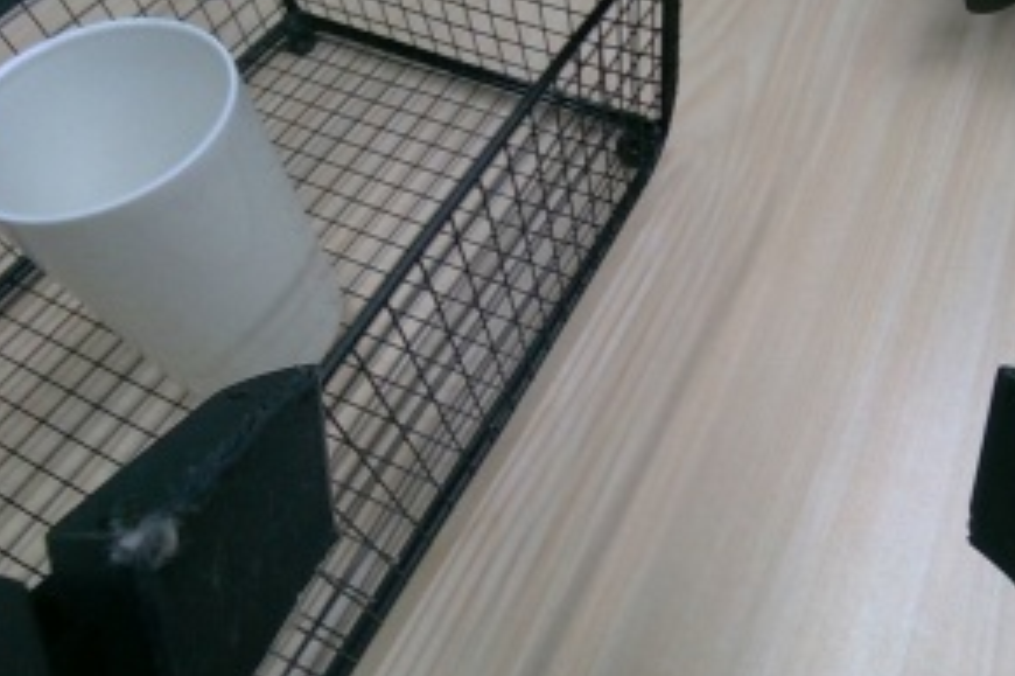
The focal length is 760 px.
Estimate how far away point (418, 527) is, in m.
0.23
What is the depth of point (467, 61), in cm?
34.9
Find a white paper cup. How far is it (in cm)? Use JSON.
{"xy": [148, 194], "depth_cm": 17.2}
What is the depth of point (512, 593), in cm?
23.2
